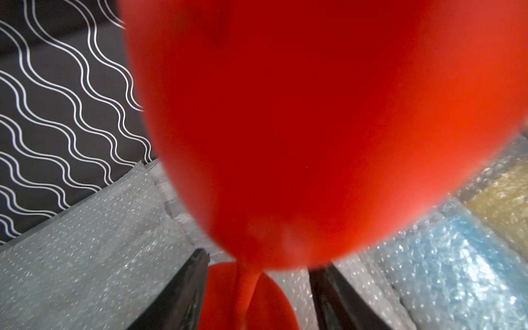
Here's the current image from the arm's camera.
Relative move from jaws to the bubble-wrap sheet @ [83, 274]? A rough figure will do.
25 centimetres to the left, then 17 centimetres down, then 10 centimetres forward.
